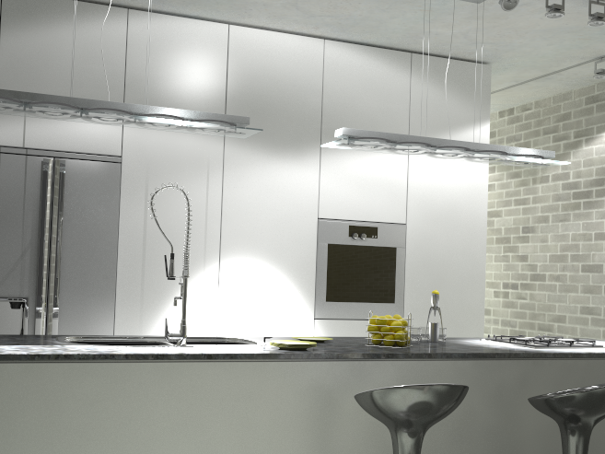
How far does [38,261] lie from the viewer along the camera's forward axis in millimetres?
4927

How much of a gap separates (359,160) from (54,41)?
2189mm

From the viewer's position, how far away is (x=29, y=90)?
4989mm

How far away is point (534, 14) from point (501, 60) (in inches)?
42.7

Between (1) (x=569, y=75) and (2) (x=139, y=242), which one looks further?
(1) (x=569, y=75)

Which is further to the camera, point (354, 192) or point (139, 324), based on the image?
point (354, 192)

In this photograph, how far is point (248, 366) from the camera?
3462 mm

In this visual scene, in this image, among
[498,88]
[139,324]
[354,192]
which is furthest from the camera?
[498,88]

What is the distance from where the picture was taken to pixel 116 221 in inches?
202

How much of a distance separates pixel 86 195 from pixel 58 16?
1124 mm

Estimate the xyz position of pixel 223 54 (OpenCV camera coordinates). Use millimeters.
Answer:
(-529, -1148, 5473)

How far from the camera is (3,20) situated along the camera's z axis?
16.2ft

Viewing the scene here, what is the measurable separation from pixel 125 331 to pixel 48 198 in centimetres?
96

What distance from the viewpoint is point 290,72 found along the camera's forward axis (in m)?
5.65

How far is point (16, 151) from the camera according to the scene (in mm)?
4906

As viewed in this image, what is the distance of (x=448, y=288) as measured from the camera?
6070 mm

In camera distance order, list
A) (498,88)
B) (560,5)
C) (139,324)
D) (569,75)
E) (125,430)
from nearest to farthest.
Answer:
(125,430) → (560,5) → (139,324) → (569,75) → (498,88)

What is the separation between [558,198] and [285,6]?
3.27 meters

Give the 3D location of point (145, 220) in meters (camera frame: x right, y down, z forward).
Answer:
(-1.01, -0.04, 5.22)

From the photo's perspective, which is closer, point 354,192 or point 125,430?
point 125,430

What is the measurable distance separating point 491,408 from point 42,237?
2.79 metres

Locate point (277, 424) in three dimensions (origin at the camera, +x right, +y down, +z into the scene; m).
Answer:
(-0.11, 0.85, 3.50)

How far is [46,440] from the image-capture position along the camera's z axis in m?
3.14
